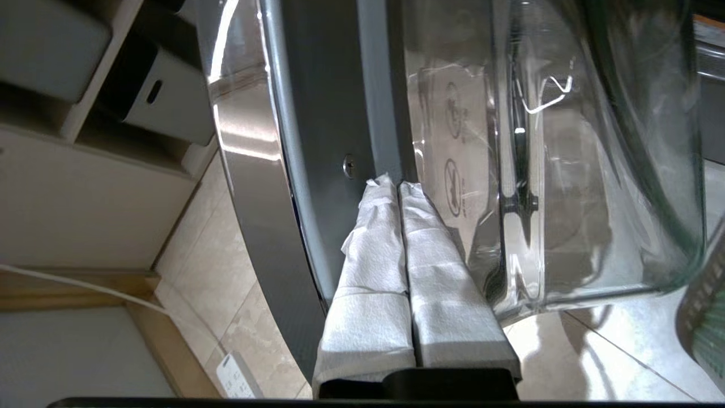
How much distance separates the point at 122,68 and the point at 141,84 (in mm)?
75

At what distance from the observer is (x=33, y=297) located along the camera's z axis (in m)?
1.16

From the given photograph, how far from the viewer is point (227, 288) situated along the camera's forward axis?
4.190 feet

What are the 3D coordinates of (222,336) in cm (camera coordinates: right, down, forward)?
(-47.0, 43.9, 124.1)

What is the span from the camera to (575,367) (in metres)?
0.71

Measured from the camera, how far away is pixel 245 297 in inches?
48.57

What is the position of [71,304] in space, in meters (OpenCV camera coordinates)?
(-0.974, 0.325, 1.221)

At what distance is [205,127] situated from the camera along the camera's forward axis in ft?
4.09

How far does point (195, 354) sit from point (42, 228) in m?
0.62

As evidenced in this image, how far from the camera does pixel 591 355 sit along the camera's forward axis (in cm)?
69.7

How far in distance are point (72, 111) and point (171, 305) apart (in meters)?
0.76

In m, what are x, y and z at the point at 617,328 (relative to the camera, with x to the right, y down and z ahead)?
(0.491, 0.231, 0.689)

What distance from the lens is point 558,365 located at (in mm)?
723

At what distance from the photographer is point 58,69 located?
2.852ft

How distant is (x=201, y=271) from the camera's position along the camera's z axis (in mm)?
1351
